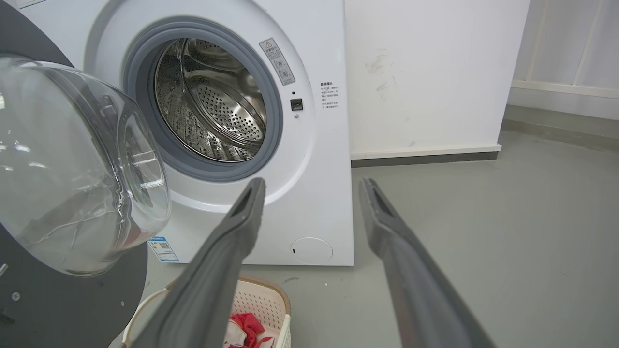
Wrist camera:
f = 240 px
> From the viewpoint of this shot, is point (213, 108) under 36 cm away?
No
> From the viewpoint of this shot, is point (462, 257) under 48 cm away?
No
> From the viewpoint of this shot, is point (531, 188) under 50 cm away?
No
> From the viewpoint of this shot, is point (460, 125) under 40 cm away?
No
> From the viewpoint of this shot, is point (185, 181) under 90 cm away?
Yes
> From the viewpoint of this shot, is point (445, 200) under 50 cm away?
No
> What's the z-distance of point (370, 63) from the camera, in cm?
92.1 cm
